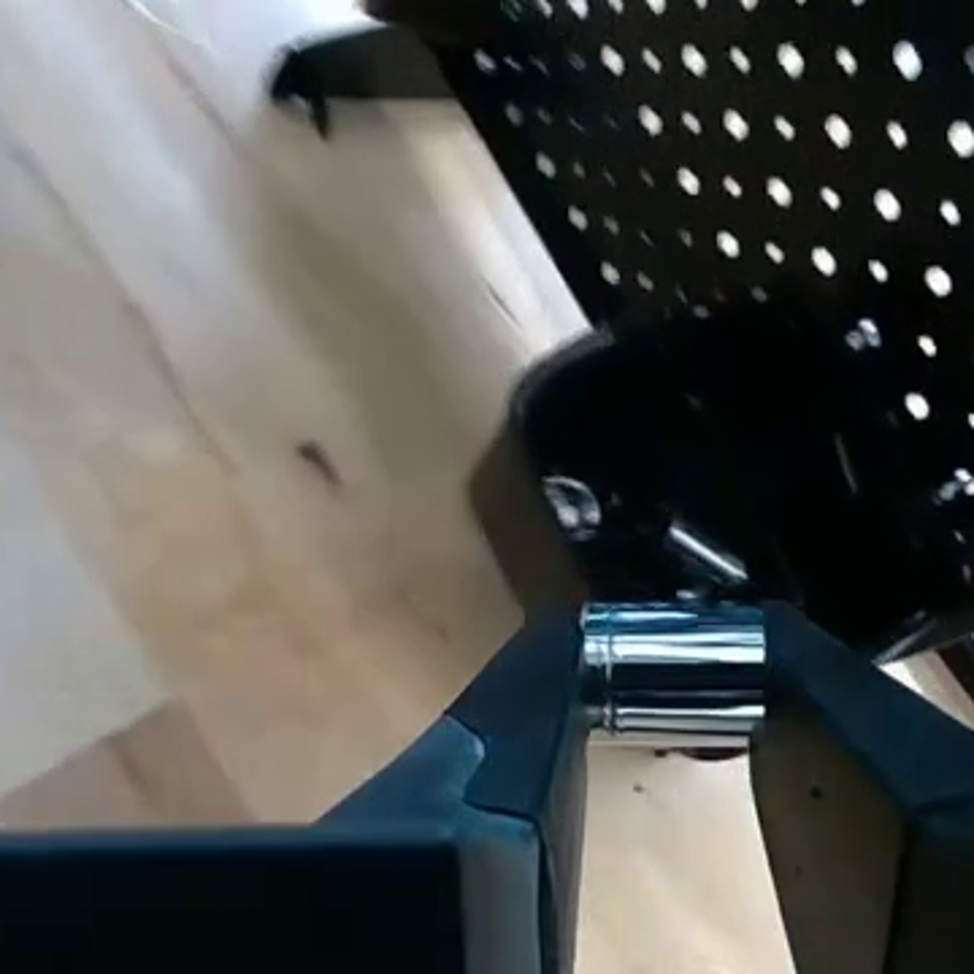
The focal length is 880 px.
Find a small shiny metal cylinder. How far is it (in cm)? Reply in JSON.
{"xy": [672, 680], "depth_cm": 9.3}
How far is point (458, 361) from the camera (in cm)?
31.5
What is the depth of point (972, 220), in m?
0.226
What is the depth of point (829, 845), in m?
0.073
